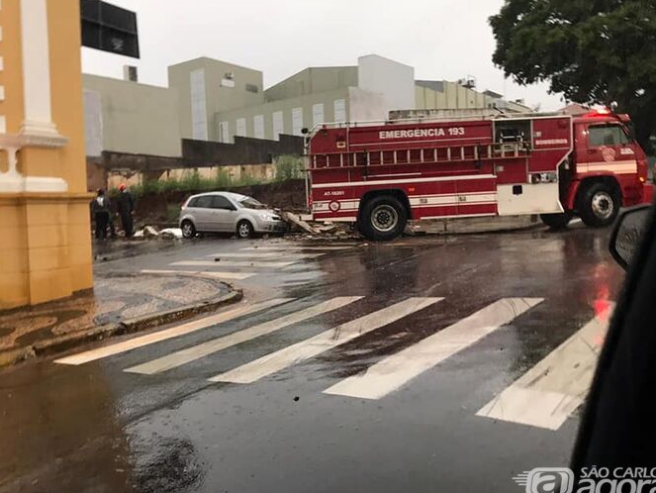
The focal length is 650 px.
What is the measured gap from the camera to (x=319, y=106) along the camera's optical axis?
44.5 meters

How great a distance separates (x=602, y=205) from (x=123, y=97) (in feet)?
88.4

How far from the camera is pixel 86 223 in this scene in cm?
993

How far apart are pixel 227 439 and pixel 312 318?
3946 mm

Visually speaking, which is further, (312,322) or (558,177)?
(558,177)

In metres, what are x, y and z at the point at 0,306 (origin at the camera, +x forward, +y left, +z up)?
(8.76, 4.49, -0.82)

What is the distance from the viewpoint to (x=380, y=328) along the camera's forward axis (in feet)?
23.6

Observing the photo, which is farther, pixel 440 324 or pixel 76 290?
pixel 76 290

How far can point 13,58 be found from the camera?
8.89 m

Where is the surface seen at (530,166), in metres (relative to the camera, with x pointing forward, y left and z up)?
(17.12, -5.29, 2.08)

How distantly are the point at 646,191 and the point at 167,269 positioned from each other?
486 inches

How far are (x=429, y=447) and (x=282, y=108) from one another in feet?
146

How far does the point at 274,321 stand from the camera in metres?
8.09

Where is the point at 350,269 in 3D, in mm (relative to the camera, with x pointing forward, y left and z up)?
(12295, -427, -438)

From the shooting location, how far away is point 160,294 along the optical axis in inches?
405

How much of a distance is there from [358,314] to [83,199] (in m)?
4.80

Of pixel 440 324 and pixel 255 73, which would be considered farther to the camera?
pixel 255 73

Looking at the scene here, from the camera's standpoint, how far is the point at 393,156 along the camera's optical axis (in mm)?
17271

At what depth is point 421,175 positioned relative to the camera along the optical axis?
17.3m

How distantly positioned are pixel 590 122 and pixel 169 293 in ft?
40.1

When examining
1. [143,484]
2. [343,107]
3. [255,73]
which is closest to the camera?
[143,484]

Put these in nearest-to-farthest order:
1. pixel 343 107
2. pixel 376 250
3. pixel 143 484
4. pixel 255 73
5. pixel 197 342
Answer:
1. pixel 143 484
2. pixel 197 342
3. pixel 376 250
4. pixel 343 107
5. pixel 255 73

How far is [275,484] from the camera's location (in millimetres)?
3492
